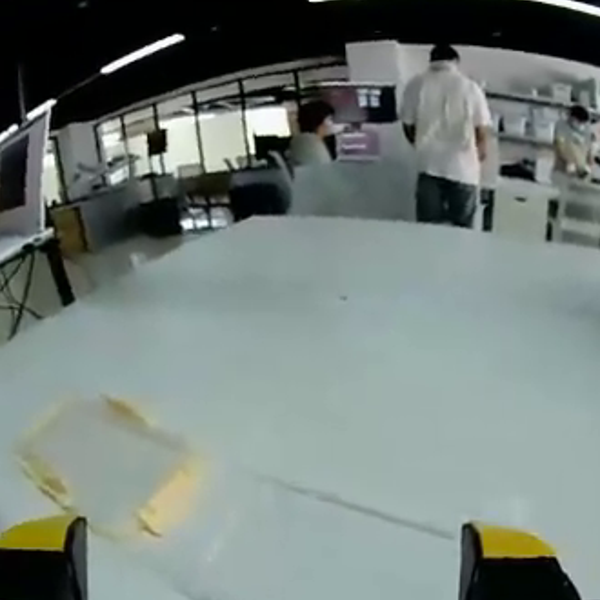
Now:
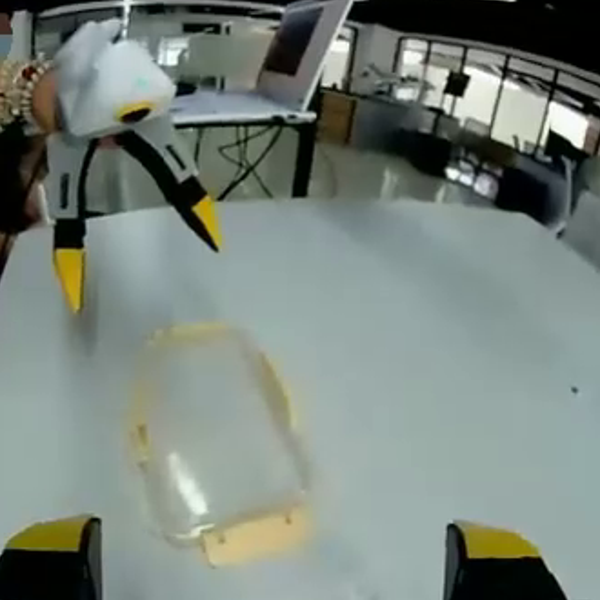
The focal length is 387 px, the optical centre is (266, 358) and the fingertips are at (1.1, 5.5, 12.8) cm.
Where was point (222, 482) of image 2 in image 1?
[129, 483]
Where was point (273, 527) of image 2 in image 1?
[181, 482]
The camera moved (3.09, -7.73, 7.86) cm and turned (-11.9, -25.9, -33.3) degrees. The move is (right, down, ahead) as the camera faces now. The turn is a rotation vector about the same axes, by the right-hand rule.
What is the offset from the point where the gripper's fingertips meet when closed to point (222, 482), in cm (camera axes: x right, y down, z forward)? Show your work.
Same point in image 1: (129, 483)
Lens distortion: significant, but it mostly cancels in the depth
With the camera's turn undone = (129, 483) rotated by (11.9, 25.9, 33.3) degrees = (283, 358)
Shift in y = 358 - 482 = -124 px
Pixels from centre = 358 - 358 = 0 px
Depth = (focal length · move down - pixels from centre · move ahead) / shift = (387 · (-7.73) - 0 · 7.86) / (-124) = (-2991.51 - 0) / (-124) = -2991.51 / (-124) = 24.1 cm
Right of the camera ≈ -2.8 cm
Down from the camera ≈ 8.1 cm
Offset = (right, down, depth) - fingertips = (-2.8, 8.1, 24.1) - (1.1, 5.5, 12.8) = (-3.9, 2.6, 11.3) cm
Is that point where the fingertips would close? no
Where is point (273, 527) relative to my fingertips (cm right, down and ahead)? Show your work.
Same point in image 1: (181, 482)
Lens distortion: small
With the camera's turn undone = (181, 482) rotated by (11.9, 25.9, 33.3) degrees = (321, 385)
Shift in y = 385 - 527 = -142 px
Pixels from centre = 385 - 358 = 27 px
Depth = (focal length · move down - pixels from centre · move ahead) / shift = (387 · (-7.73) - 27 · 7.86) / (-142) = (-2991.51 - 212.22) / (-142) = -3203.73 / (-142) = 22.6 cm
Right of the camera ≈ 0.5 cm
Down from the camera ≈ 10.6 cm
Offset = (right, down, depth) - fingertips = (0.5, 10.6, 22.6) - (1.1, 5.5, 12.8) = (-0.6, 5.1, 9.8) cm
Is that point where the fingertips would close? no
